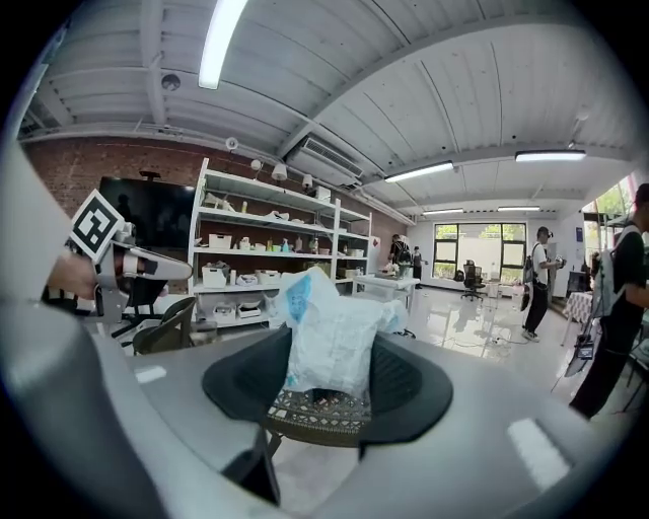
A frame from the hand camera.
1. What distance separates point column 199, row 224 from the camera?
a: 2.6 feet
b: 5.4 feet
b
2. Find the distance between point column 197, row 320 and the camera.
a: 4.2 feet
b: 7.7 feet
a
3. What's the as-the-crow-flies distance from point column 359, row 123 to point column 421, row 198?
a: 10.4 feet
b: 22.5 feet
c: 4.8 feet
a
